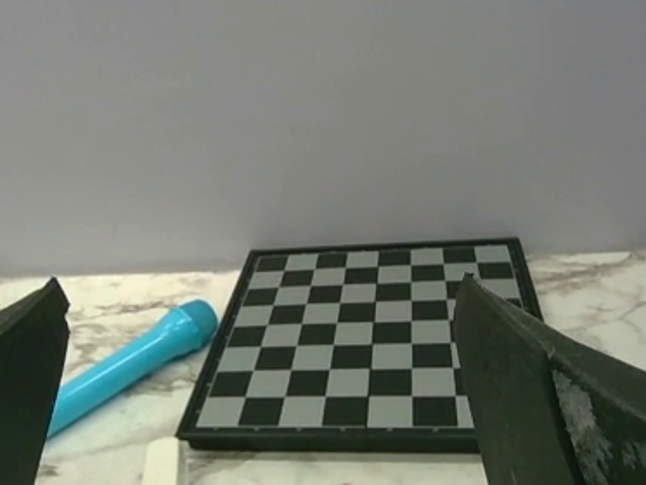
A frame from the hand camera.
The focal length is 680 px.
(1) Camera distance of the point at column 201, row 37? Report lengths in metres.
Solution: About 0.715 metres.
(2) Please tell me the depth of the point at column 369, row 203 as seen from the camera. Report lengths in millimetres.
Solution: About 793 millimetres.
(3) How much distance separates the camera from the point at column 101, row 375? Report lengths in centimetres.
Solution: About 63.1 centimetres.
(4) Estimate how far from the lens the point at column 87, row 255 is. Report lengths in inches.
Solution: About 34.2 inches.
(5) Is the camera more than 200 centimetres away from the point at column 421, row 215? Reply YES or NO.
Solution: NO.
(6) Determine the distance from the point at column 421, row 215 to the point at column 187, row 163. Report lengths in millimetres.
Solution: About 279 millimetres.
